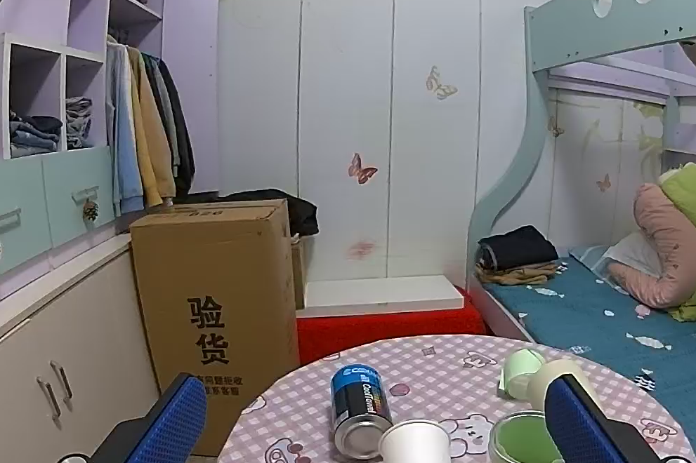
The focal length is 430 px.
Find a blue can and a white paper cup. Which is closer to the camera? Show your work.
Blue can: at (361, 417), depth ≈ 41.8 cm
White paper cup: at (416, 445), depth ≈ 37.1 cm
Compare the depths: 37.1 < 41.8
Answer: white paper cup
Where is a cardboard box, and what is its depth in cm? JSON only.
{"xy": [213, 268], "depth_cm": 113.5}
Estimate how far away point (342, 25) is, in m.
1.647
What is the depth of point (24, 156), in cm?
72.1
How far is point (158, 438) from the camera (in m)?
0.083
